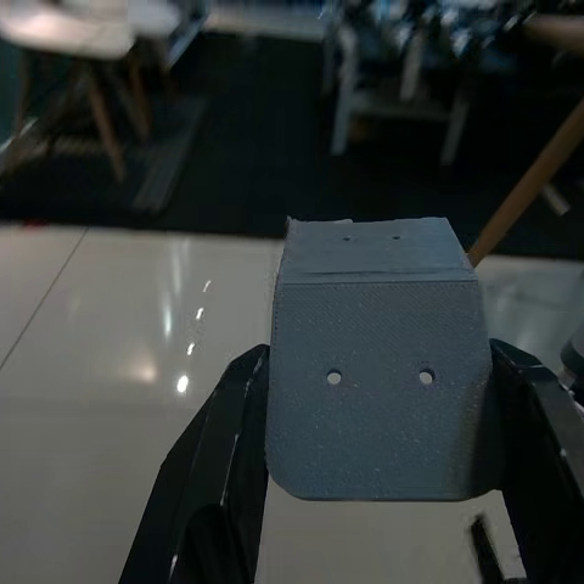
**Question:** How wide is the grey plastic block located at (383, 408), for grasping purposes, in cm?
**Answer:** Close to 4.3cm.

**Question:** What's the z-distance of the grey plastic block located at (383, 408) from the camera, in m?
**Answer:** It's about 0.094m away.

